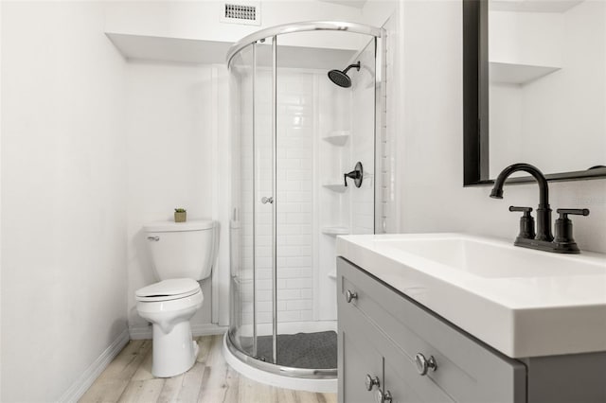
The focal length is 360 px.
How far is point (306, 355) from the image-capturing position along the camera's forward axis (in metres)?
1.96

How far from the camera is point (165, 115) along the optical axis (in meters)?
2.60

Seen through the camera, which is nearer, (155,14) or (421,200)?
(421,200)

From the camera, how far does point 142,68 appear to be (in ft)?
8.45

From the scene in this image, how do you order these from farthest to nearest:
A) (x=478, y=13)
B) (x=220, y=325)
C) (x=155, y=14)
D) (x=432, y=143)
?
(x=220, y=325) > (x=155, y=14) > (x=432, y=143) > (x=478, y=13)

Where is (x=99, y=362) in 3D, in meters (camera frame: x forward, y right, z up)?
(2.06, -1.16, -0.92)

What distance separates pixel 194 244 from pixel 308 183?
0.97 metres

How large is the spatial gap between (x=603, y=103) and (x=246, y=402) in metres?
1.79

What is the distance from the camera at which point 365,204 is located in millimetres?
1934

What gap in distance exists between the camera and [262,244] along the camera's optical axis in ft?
6.68

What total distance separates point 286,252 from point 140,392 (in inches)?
40.9

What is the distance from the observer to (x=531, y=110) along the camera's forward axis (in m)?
1.02

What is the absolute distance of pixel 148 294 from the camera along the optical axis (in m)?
2.00

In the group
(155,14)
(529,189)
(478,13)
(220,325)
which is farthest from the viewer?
(220,325)

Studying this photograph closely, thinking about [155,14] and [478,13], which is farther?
[155,14]

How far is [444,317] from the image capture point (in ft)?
1.78

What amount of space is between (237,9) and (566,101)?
2062 millimetres

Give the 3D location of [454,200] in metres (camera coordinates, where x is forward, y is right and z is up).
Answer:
(1.37, 0.58, 0.01)

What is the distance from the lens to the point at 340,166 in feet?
6.38

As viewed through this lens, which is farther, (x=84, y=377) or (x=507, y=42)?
(x=84, y=377)

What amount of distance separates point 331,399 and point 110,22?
2.47 metres

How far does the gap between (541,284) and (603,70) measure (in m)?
0.62

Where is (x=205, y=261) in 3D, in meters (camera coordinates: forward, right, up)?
(2.48, -0.67, -0.41)
